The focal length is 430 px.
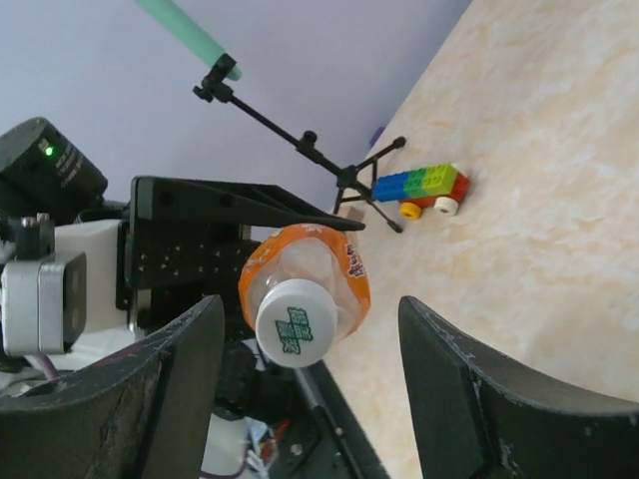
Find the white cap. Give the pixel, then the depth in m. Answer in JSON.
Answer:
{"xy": [298, 321], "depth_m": 0.154}

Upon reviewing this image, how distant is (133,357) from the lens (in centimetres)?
9.1

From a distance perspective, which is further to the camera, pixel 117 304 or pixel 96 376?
pixel 117 304

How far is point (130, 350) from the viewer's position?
0.311 feet

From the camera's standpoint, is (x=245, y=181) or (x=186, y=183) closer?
(x=186, y=183)

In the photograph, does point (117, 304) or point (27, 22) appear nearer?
point (117, 304)

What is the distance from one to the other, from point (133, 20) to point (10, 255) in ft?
2.000

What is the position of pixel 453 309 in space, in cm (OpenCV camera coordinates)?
(14.3, 7.5, 45.9)

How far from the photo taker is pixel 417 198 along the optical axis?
559mm

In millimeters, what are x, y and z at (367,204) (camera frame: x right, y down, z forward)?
(72, -53, 644)

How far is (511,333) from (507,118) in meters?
0.287

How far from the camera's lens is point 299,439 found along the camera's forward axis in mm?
545

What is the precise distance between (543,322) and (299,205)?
247 millimetres

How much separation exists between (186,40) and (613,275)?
55.6 centimetres

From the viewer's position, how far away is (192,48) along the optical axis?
578mm

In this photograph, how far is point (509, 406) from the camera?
0.210ft

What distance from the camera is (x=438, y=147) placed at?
626 mm

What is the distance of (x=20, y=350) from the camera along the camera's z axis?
180 mm
